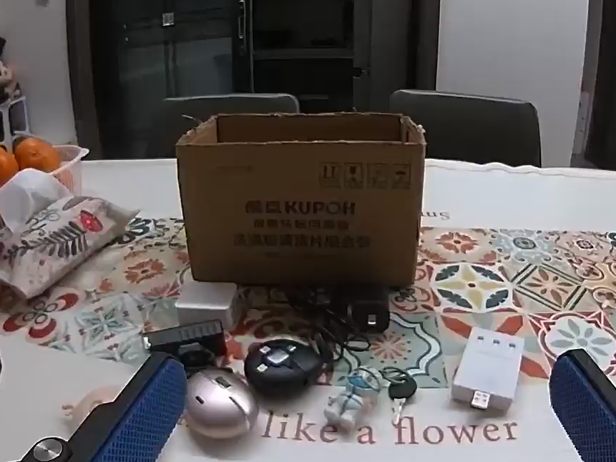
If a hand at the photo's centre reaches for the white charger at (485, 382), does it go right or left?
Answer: right
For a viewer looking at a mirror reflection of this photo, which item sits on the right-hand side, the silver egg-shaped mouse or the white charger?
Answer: the silver egg-shaped mouse
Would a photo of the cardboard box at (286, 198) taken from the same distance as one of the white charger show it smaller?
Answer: no
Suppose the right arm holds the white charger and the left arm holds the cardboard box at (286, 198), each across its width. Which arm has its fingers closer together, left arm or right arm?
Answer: right arm
